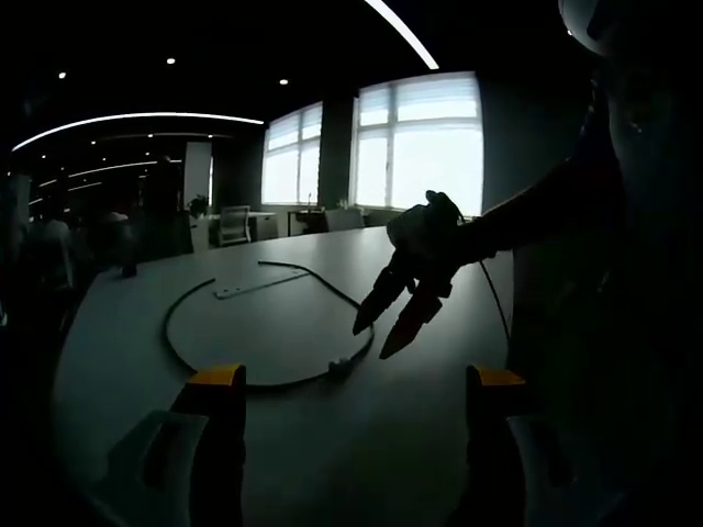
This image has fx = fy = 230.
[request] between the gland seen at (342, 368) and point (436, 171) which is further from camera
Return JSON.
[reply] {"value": "point (436, 171)"}
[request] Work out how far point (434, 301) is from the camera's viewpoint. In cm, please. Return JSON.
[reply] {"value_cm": 27.0}
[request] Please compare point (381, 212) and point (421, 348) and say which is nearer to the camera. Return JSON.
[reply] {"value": "point (421, 348)"}
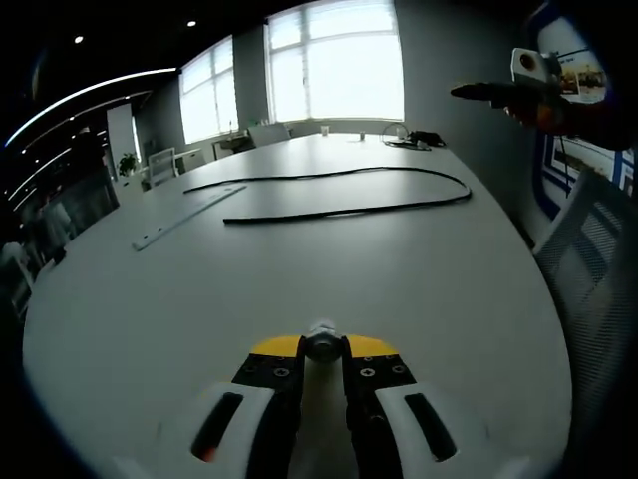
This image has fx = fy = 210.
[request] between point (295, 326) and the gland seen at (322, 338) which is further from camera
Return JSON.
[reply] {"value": "point (295, 326)"}
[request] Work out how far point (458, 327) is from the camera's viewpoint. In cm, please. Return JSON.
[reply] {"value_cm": 13.3}
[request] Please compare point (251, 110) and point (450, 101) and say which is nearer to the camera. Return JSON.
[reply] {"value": "point (450, 101)"}
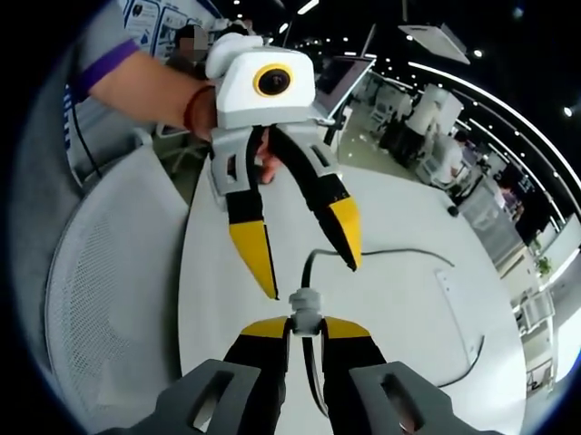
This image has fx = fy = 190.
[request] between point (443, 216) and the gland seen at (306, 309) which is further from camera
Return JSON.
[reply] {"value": "point (443, 216)"}
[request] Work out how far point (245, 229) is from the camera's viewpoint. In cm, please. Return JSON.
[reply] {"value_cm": 11.6}
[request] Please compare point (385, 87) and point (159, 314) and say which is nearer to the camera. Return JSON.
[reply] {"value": "point (159, 314)"}
